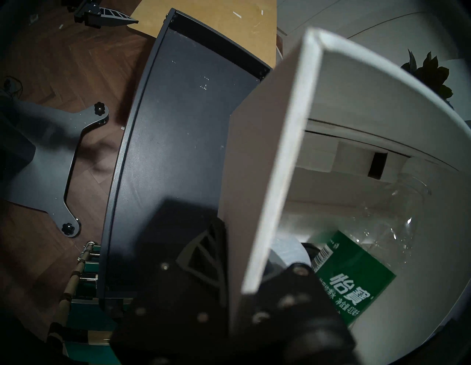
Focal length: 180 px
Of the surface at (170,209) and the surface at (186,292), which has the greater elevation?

surface at (186,292)

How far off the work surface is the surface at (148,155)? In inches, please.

0.0

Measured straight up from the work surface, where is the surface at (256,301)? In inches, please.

14.1

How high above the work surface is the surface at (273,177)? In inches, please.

14.5

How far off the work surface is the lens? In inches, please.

15.7

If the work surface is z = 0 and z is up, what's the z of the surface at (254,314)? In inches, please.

14.1

